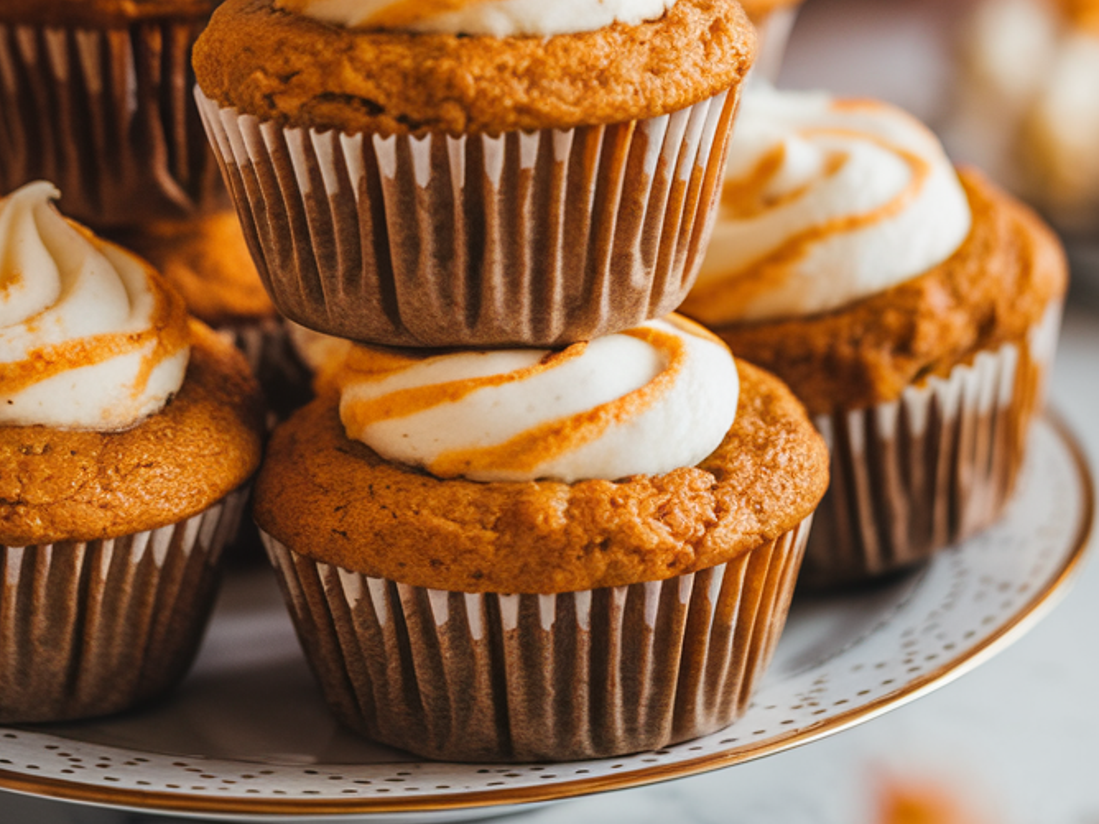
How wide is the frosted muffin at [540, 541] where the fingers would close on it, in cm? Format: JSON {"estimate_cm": 6.9}
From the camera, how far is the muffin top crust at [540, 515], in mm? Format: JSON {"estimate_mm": 400}
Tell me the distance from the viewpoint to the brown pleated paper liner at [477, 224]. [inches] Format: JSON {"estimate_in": 16.1}
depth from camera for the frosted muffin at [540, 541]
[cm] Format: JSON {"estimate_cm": 39.9}
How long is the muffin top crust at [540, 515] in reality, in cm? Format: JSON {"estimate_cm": 7.3}
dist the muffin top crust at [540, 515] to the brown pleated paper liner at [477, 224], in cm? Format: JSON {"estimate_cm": 3.8}
